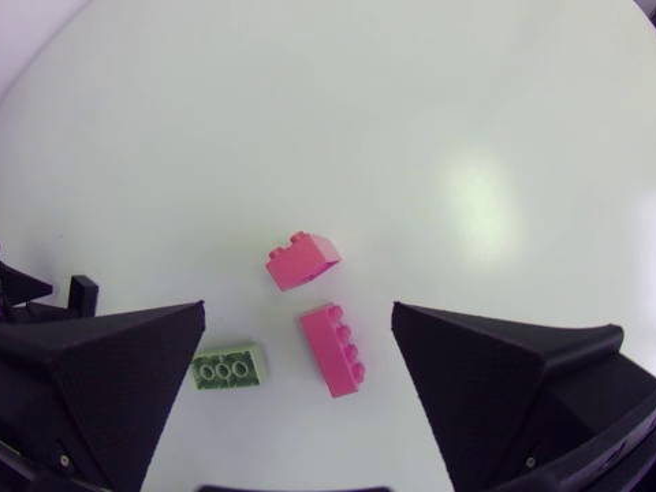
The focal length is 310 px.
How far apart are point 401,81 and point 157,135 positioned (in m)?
0.236

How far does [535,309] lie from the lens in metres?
0.202

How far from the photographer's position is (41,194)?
12.16 inches

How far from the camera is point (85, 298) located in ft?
0.837

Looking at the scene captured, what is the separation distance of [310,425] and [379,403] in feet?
0.200

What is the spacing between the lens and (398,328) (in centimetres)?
11.6

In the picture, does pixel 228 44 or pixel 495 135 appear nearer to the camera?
pixel 495 135

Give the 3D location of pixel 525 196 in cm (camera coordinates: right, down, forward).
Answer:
(15.5, -3.6, 20.5)

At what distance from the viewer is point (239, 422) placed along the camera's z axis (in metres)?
0.243

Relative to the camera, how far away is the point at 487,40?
0.685 feet

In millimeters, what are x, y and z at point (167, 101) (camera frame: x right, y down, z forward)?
(-163, -148, 264)

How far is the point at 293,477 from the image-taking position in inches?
9.18

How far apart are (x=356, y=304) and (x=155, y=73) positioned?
0.320m

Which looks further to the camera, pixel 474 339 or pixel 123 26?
pixel 123 26

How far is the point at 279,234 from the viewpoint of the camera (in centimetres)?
23.9

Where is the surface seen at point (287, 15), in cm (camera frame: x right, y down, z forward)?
(-3.5, -22.5, 24.2)

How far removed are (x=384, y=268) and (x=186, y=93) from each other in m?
0.249

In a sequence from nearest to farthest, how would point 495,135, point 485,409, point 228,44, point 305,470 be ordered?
point 485,409
point 495,135
point 305,470
point 228,44

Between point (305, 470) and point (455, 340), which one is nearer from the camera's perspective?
point (455, 340)

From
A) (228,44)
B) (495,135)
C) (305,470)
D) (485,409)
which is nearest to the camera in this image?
(485,409)

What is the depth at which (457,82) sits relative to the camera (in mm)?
215

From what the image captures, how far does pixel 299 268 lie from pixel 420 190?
0.111 metres

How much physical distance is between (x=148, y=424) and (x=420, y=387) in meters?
0.085
